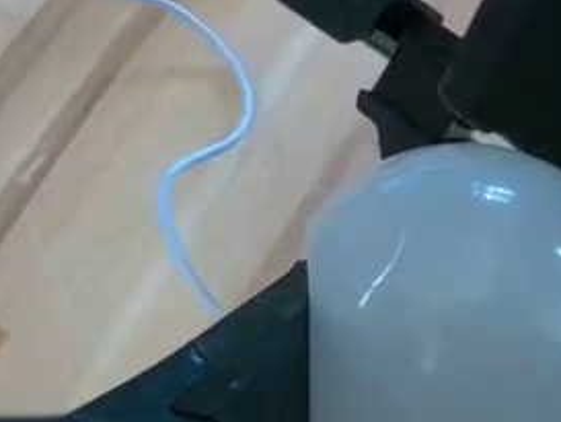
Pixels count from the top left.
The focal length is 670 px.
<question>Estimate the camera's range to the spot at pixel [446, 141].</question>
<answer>Around 169 millimetres</answer>
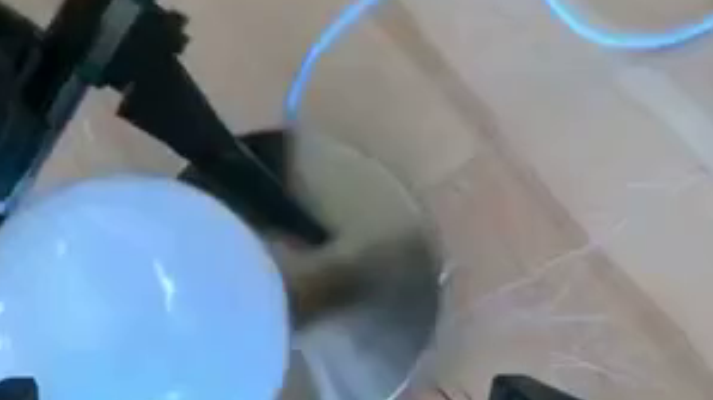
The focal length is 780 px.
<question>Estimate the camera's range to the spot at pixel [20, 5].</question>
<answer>Around 368 millimetres</answer>
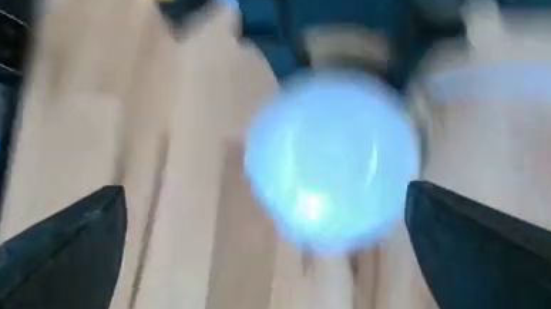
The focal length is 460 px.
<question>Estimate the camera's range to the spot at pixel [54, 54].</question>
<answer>Around 382 millimetres</answer>
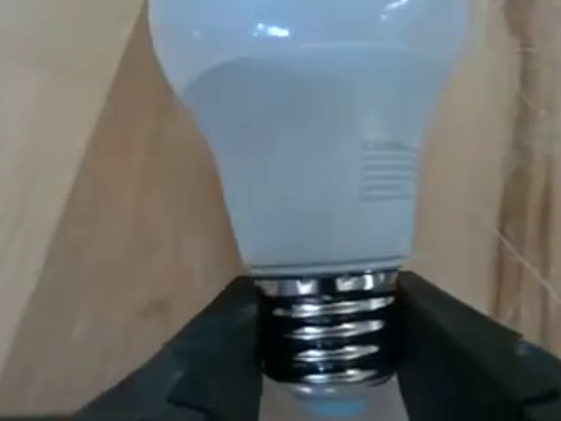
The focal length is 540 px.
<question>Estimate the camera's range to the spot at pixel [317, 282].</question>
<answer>Around 89 millimetres</answer>
